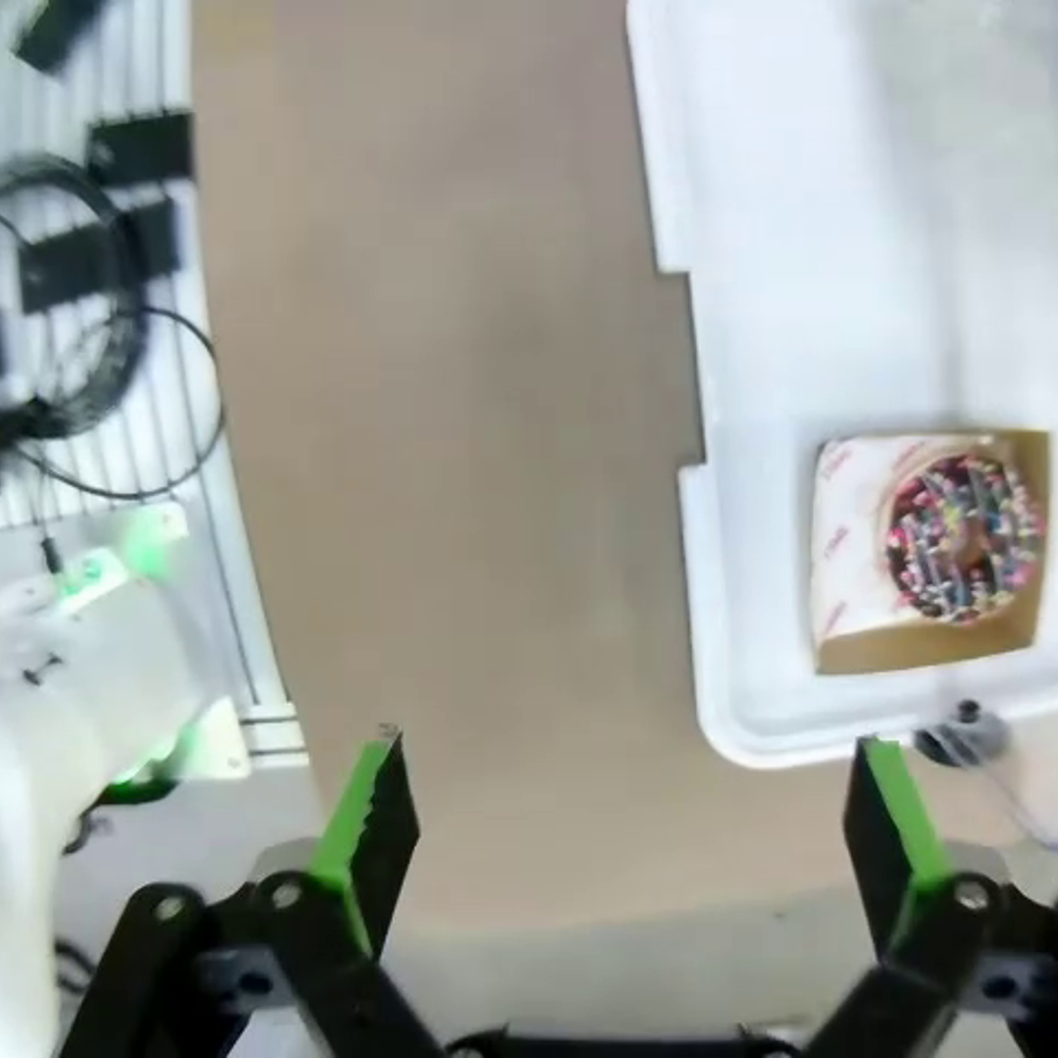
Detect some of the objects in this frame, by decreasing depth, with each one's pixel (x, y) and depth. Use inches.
1. small cardboard box: [860, 622], 17.1 in
2. chocolate sprinkle donut: [964, 534], 15.5 in

